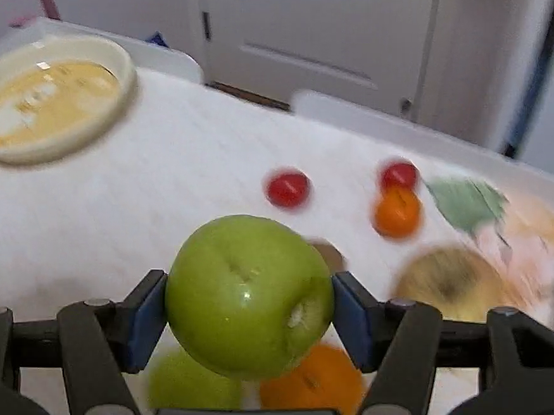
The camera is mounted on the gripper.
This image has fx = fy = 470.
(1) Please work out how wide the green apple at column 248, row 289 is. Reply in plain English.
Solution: roughly 4.5cm
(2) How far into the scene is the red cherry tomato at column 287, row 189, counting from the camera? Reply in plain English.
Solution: It's 35.8cm away.
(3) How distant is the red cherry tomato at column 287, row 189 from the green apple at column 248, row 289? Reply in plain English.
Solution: Somewhere around 24.7cm.
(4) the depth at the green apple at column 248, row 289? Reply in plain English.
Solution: 11.3cm from the camera.
